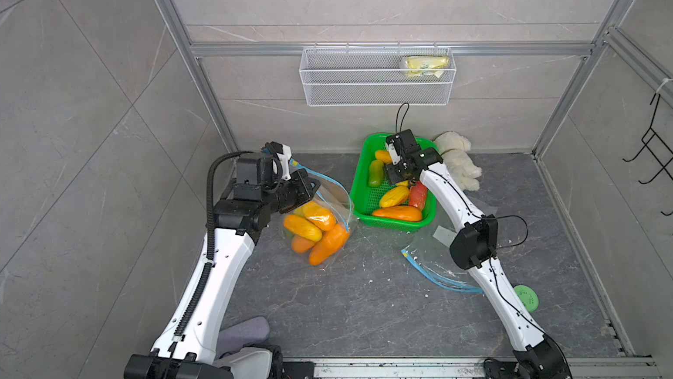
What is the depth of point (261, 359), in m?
0.615
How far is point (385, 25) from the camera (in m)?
0.894
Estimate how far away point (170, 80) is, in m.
0.884
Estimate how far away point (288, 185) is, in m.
0.650
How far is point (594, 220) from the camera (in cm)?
99.0
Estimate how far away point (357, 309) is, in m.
0.861
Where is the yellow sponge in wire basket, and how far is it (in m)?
(415, 65), 0.869 m
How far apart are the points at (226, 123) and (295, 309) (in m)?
0.700
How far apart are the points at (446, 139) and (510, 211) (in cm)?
33.1
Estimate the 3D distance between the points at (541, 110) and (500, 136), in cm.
15.8
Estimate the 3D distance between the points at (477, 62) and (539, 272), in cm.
65.8
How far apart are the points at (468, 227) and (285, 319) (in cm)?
53.9
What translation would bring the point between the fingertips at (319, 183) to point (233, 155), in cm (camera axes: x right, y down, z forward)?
-13.7, -5.6, -15.7
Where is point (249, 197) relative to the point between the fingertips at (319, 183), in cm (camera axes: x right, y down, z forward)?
-9.0, 2.1, -19.8
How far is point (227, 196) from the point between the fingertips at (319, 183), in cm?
23.4
